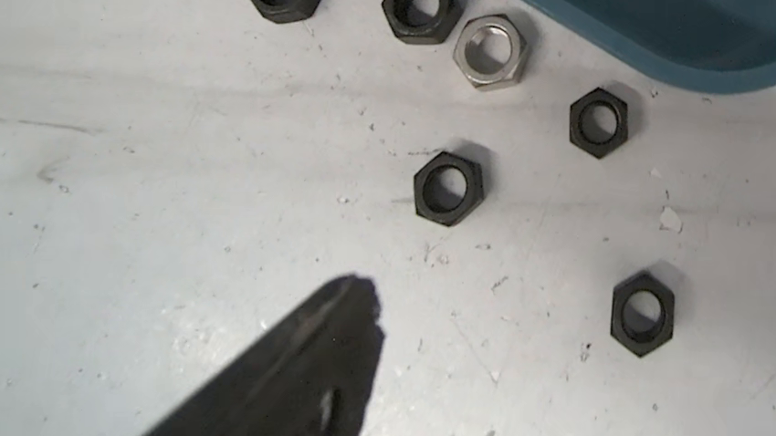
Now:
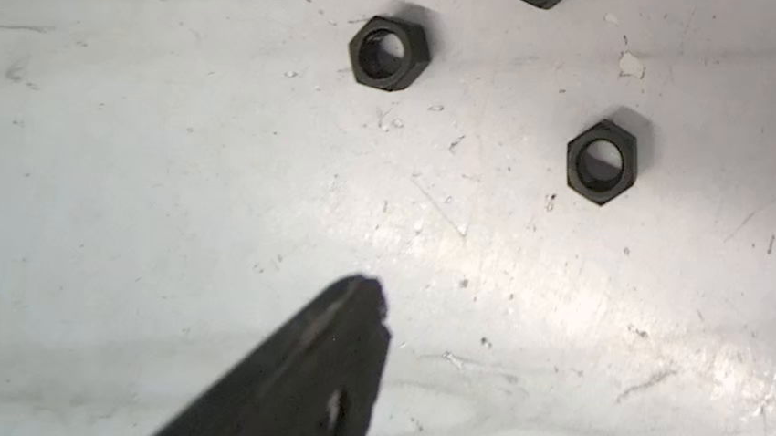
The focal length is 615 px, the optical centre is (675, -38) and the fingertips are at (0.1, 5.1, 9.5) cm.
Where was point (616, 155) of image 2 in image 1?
[656, 307]
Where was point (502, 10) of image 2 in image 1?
[557, 156]
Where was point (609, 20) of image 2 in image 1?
[653, 174]
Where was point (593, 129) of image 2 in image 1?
[636, 279]
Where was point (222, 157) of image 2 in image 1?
[256, 281]
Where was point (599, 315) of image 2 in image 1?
out of view
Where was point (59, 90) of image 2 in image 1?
[93, 196]
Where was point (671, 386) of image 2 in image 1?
out of view
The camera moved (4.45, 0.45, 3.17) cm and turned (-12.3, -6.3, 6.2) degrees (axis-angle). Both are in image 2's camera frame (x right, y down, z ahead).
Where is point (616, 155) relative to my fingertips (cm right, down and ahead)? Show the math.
Match in image 1: (656, 307)
Lens distortion: small
Corrected for the turn = (656, 307) rotated by (12.3, 6.3, -6.2) degrees = (750, 148)
Shift in x = 750 - 616 = 134 px
Pixels from centre = 750 - 675 = 75 px
Depth = (focal length * move right - pixels from centre * move ahead) / shift = (615 * 4.45 - 75 * 3.17) / 134 = (2736.75 - 237.75) / 134 = 2499 / 134 = 18.6 cm
Right of the camera: about -1.8 cm
Down from the camera: about 5.5 cm
From the fingertips = (right, down, depth) - fingertips = (-1.8, 5.5, 18.6) - (0.1, 5.1, 9.5) = (-1.9, 0.4, 9.1) cm
Is that point where the fingertips would close? no
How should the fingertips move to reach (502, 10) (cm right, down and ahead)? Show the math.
Match in image 1: (557, 156)
Lens distortion: small
Corrected for the turn = (557, 156) rotated by (12.3, 6.3, -6.2) degrees = (643, 24)
Shift in x = 643 - 502 = 141 px
Pixels from centre = 643 - 675 = -32 px
Depth = (focal length * move right - pixels from centre * move ahead) / shift = (615 * 4.45 - (-32) * 3.17) / 141 = (2736.75 - (-101.44)) / 141 = 2838.19 / 141 = 20.1 cm
Right of the camera: about -5.7 cm
Down from the camera: about 1.4 cm
From the fingertips = (right, down, depth) - fingertips = (-5.7, 1.4, 20.1) - (0.1, 5.1, 9.5) = (-5.8, -3.7, 10.6) cm
Is that point where the fingertips would close? no
